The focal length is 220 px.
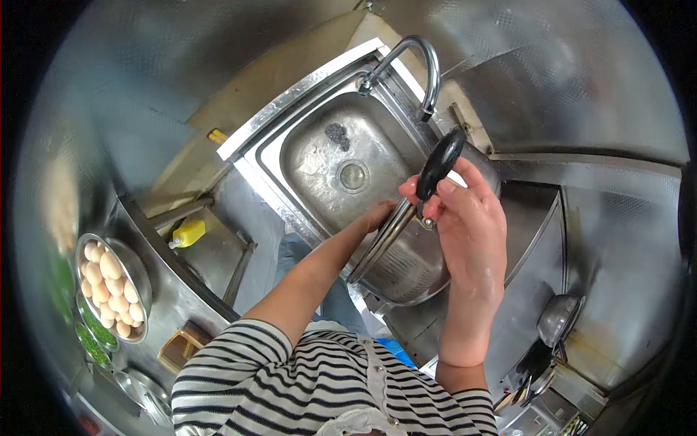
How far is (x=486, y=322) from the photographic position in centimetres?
20.4

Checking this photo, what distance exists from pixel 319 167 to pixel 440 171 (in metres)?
0.523

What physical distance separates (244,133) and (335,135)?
0.301 metres

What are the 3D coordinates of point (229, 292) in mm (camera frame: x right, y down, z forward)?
(-413, 244, 624)

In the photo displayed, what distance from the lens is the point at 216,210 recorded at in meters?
1.048

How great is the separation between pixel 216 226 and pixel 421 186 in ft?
3.357

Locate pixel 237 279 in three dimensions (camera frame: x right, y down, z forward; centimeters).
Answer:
(-42.4, 21.7, 70.0)

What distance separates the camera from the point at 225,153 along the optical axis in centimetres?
37.0

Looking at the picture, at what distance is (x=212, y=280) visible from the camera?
37.24 inches

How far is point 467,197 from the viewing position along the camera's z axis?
0.147 meters

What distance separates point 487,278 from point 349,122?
0.615 meters

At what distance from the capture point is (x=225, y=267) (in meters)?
0.974

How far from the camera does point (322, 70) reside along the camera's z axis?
15.25 inches

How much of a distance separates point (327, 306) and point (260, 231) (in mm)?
620

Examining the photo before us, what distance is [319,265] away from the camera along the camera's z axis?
34.9 cm

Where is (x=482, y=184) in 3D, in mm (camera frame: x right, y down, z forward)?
(115, -31, 176)

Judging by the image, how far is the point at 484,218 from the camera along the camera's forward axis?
0.468ft
